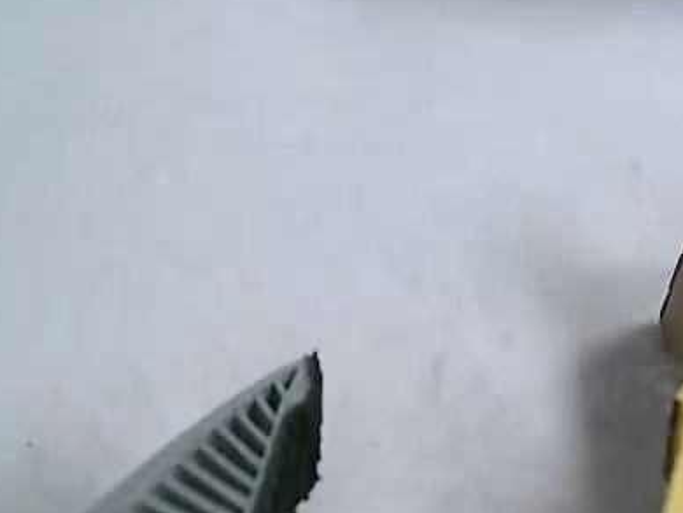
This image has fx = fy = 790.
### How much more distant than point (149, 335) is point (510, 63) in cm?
10.2

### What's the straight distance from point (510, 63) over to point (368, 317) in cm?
16.7

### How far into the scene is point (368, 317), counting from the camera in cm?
27.3

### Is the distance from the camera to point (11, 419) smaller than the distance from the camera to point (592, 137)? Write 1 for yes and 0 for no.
1

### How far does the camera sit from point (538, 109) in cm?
35.0

